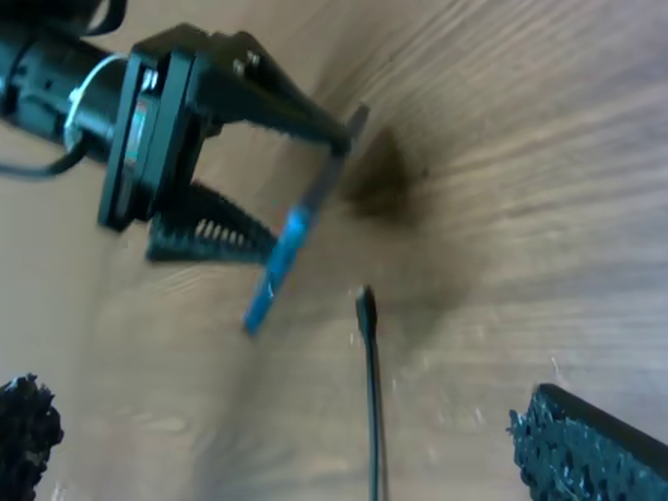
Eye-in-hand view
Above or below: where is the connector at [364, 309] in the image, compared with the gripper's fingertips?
above
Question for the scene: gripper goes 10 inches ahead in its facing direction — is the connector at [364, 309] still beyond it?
no
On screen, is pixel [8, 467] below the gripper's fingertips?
yes
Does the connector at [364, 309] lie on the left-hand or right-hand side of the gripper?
right
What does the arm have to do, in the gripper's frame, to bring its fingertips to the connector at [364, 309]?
1.7 inches to the right, 3.8 inches down, 7.0 inches forward
